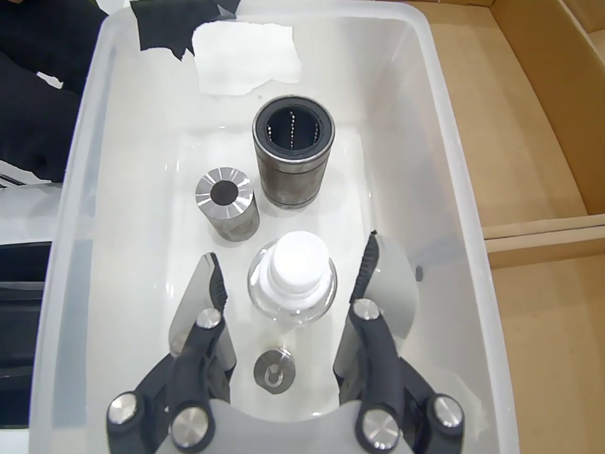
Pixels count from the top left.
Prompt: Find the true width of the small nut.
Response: Approximately 2.4 centimeters

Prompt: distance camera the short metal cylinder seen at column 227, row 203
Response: Approximately 16.3 centimeters

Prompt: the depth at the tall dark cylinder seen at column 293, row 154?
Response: Approximately 15.1 centimeters

